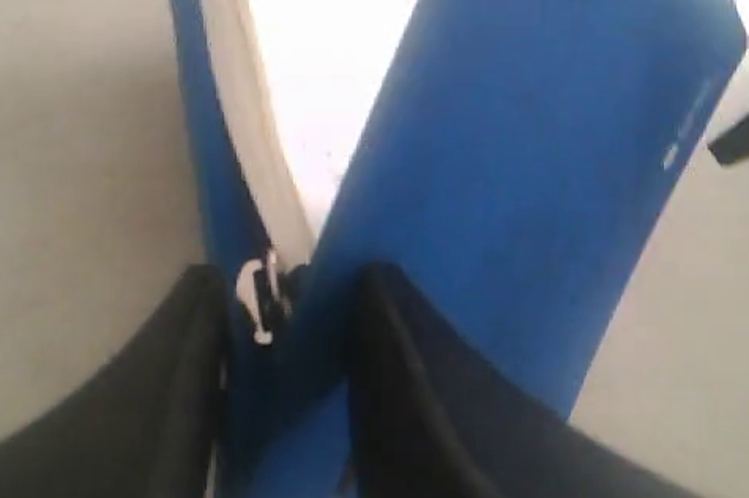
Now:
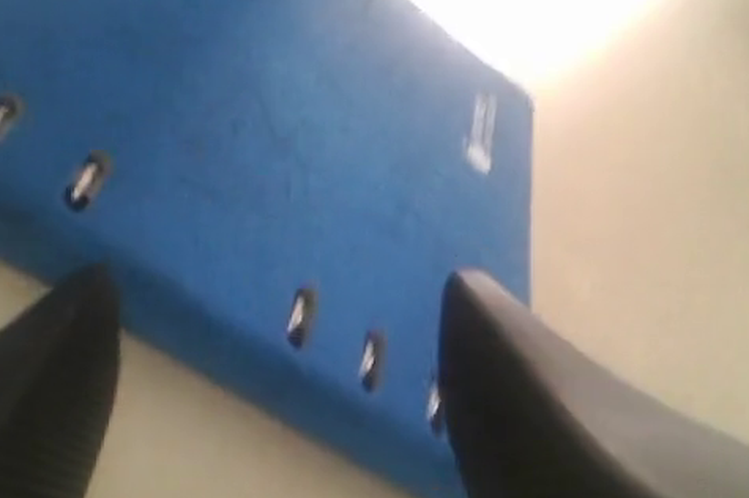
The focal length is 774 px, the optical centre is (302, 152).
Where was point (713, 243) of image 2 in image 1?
[725, 253]
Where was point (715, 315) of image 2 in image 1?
[707, 308]
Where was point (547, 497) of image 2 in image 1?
on the gripper
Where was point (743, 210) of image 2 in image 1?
out of view
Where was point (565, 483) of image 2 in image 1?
on the gripper
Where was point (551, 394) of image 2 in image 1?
on the gripper
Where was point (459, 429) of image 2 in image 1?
on the gripper
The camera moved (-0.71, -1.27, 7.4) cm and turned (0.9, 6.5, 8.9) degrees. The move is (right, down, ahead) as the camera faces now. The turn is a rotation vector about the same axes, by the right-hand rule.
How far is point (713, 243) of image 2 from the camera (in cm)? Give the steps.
Same point in image 1: (725, 253)
Lens distortion: small
Corrected for the turn = (725, 253) rotated by (-0.9, -6.5, -8.9) degrees = (629, 203)
Disparity in x = 629 - 713 = -84 px
Pixels from centre = 629 - 302 = 327 px
Depth = (focal length * move right - pixels from centre * move ahead) / disparity = (774 * (-0.71) - 327 * 7.4) / (-84) = (-549.54 - 2419.8) / (-84) = -2969.34 / (-84) = 35.3 cm
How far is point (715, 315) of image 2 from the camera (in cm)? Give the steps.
Same point in image 1: (707, 308)
Lens distortion: small
Corrected for the turn = (707, 308) rotated by (-0.9, -6.5, -8.9) degrees = (621, 257)
Disparity in x = 621 - 715 = -94 px
Pixels from centre = 621 - 302 = 319 px
Depth = (focal length * move right - pixels from centre * move ahead) / disparity = (774 * (-0.71) - 319 * 7.4) / (-94) = (-549.54 - 2360.6) / (-94) = -2910.14 / (-94) = 31.0 cm
